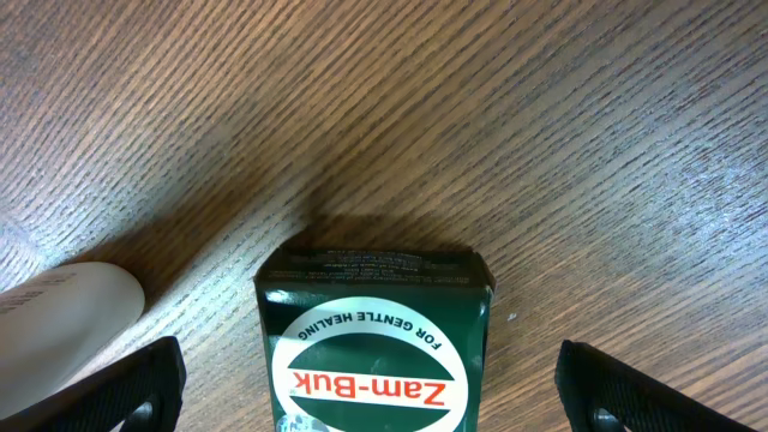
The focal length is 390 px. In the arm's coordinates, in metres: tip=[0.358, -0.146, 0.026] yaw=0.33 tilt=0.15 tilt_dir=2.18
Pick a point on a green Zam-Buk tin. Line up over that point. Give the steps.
Green Zam-Buk tin: at (375, 316)
Spot straight below the gripper: (381, 332)
Error right in the image: about -0.002 m
Error up in the image: about 0.004 m
Image right, in the arm's axes = (cos(yaw), sin(yaw)) = (cos(0.33), sin(0.33)) = (0.946, 0.324)
Image up, in the arm's axes = (-sin(yaw), cos(yaw)) = (-0.324, 0.946)
Move = error right * image right + error up * image up = -0.002 * (0.946, 0.324) + 0.004 * (-0.324, 0.946) = (-0.003, 0.003) m
Goal = tip + move = (0.358, -0.146) + (-0.003, 0.003) = (0.355, -0.143) m
Distance to move = sqrt((-0.003)^2 + 0.003^2) = 0.004 m
Lined up already (within 0.02 m)? 0.004 < 0.02, so yes
